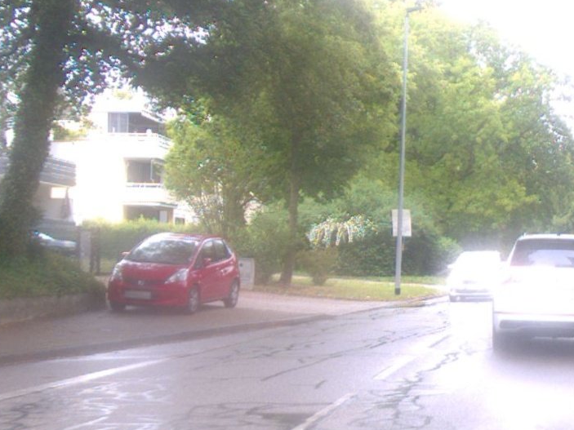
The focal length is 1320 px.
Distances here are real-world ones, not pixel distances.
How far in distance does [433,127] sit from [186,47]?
4314 centimetres

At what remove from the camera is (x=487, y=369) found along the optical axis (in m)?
15.6

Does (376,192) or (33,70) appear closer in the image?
(33,70)

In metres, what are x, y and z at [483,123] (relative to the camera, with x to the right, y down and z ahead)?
(10.22, -4.56, 68.09)

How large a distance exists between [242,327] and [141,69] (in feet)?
20.3

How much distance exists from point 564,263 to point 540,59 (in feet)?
182

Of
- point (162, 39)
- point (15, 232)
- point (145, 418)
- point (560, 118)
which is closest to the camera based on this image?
point (145, 418)

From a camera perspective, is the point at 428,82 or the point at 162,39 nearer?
the point at 162,39

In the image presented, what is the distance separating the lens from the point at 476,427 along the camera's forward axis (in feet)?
34.7

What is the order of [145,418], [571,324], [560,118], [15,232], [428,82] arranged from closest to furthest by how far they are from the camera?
[145,418] < [571,324] < [15,232] < [560,118] < [428,82]

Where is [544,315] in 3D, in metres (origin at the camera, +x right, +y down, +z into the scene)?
(3.41, 1.27, 17.26)

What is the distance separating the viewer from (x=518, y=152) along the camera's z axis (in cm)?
7015

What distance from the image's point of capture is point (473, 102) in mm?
76958

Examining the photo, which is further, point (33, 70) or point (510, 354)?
point (33, 70)

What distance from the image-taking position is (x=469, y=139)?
7541 centimetres

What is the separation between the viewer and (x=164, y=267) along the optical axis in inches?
1055

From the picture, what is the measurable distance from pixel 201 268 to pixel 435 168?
43.4 m

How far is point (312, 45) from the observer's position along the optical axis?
28.5 m

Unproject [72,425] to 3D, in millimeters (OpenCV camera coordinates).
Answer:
(-1689, 1600, 10855)

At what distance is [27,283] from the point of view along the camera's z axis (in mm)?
24105

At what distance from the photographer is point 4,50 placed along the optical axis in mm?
30095

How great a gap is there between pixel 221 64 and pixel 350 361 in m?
12.8

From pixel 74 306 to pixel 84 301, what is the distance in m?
0.46
